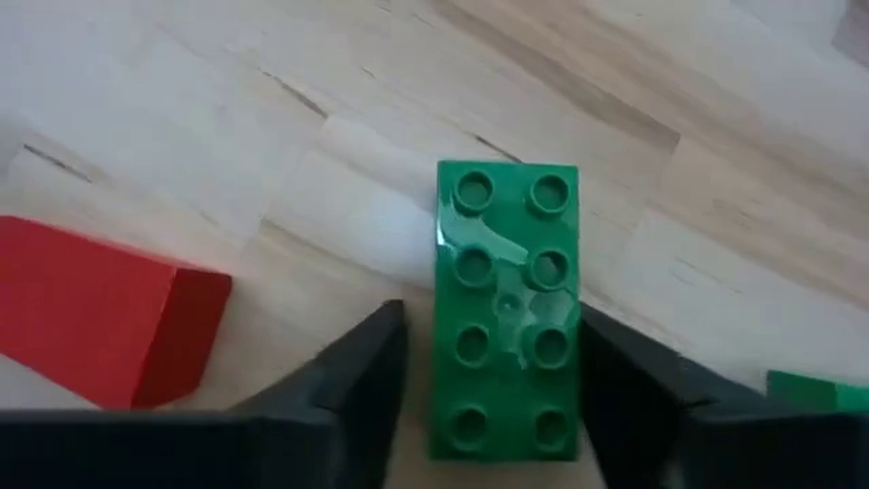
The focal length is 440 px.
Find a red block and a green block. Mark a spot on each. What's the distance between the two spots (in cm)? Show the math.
Red block: at (113, 307), depth ~ 8.0 cm
Green block: at (505, 382), depth ~ 8.6 cm
Offset in the image plane ~ 7.5 cm
Depth offset = 8.6 - 8.0 = 0.6 cm
Straight-line distance = sqrt(offset in the image plane**2 + depth offset**2) = sqrt(7.5**2 + 0.6**2) = 7.5 cm
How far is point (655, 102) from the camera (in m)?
0.118
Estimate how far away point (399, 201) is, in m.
0.110
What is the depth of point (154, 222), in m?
0.106
